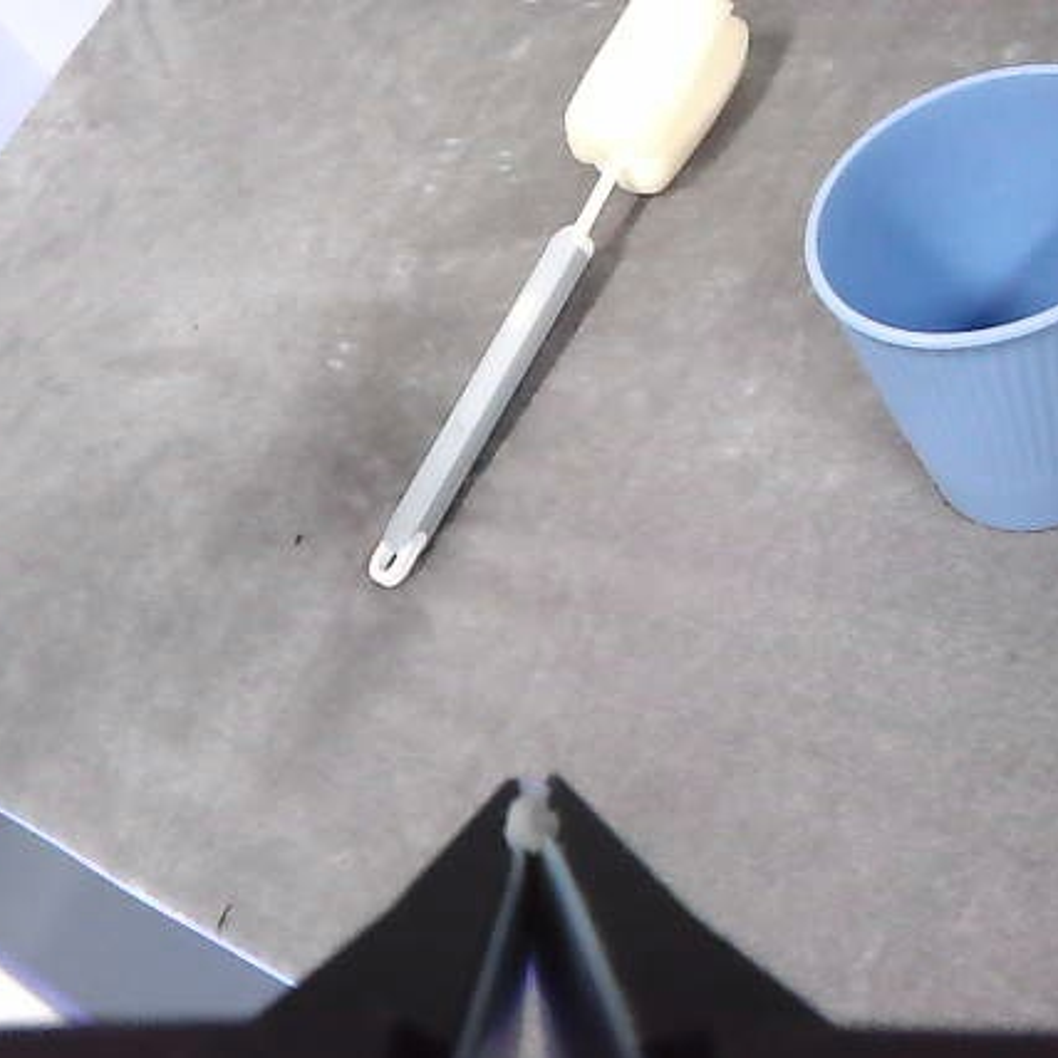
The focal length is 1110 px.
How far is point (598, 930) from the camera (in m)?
0.093
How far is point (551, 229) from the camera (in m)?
0.489
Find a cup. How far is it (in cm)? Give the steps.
Location: (992, 229)
Endpoints: (945, 496), (1018, 68)
Size in the image = √((1018 − 945)² + (496 − 68)²) = 434 px
Actual size ≈ 11.2 cm
Distance from the camera = focal length × actual size / size in the image = 1110 × 11.2 / 434 = 28.6 cm
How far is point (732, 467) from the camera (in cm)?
38.9
